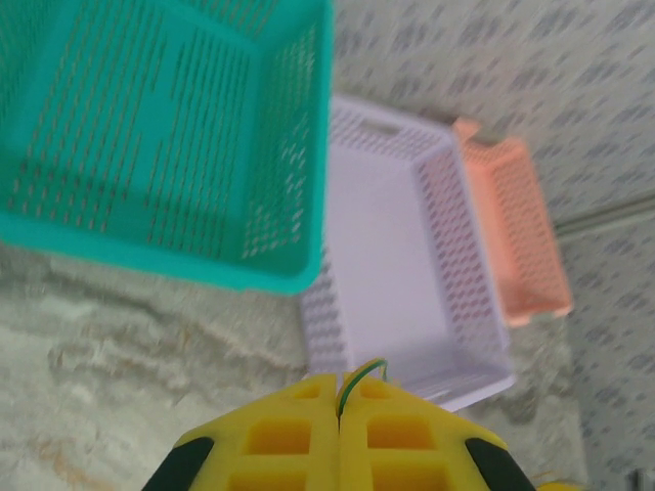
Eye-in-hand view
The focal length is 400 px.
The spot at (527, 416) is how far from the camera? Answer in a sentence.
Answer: The depth of the spot at (527, 416) is 62.0 cm.
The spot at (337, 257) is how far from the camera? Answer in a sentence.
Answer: The depth of the spot at (337, 257) is 47.0 cm.
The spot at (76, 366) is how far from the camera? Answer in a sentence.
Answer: The depth of the spot at (76, 366) is 29.4 cm.
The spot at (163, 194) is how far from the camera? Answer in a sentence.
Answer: The depth of the spot at (163, 194) is 36.4 cm.
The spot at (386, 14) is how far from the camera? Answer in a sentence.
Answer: The depth of the spot at (386, 14) is 50.2 cm.
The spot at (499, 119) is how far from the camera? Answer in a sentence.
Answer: The depth of the spot at (499, 119) is 64.5 cm.
